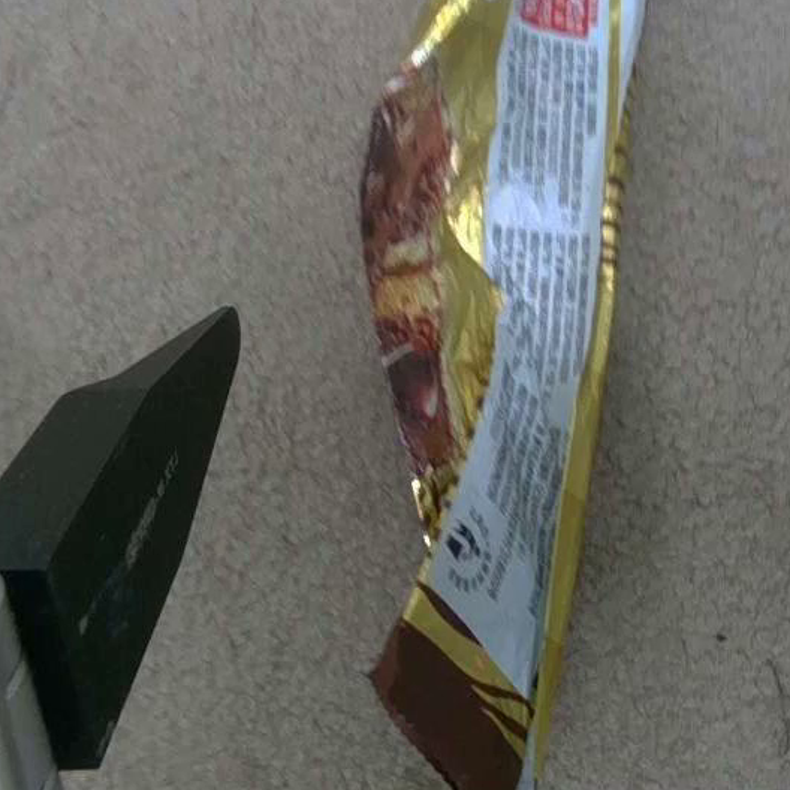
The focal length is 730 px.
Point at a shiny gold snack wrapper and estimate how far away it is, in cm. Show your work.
Location: (497, 286)
Opposite edges: (370, 293), (613, 320)
Size in pixels = √((613 - 370)² + (320 - 293)²) = 244 px
True size ≈ 6.2 cm
Distance = focal length × true size / size in pixels = 730 × 6.2 / 244 = 18.5 cm
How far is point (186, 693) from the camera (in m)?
0.191
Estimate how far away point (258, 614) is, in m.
0.195
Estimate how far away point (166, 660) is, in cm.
19.4
